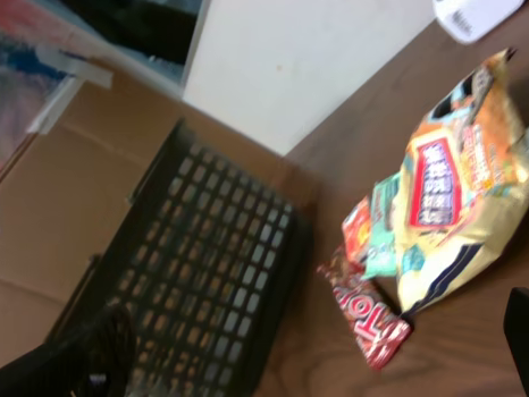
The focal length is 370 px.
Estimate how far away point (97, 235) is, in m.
0.876
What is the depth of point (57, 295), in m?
0.808
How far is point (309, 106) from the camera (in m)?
0.909
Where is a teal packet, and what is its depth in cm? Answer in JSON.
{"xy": [381, 267], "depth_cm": 35.7}
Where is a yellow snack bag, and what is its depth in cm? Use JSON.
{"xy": [469, 182], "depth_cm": 29.2}
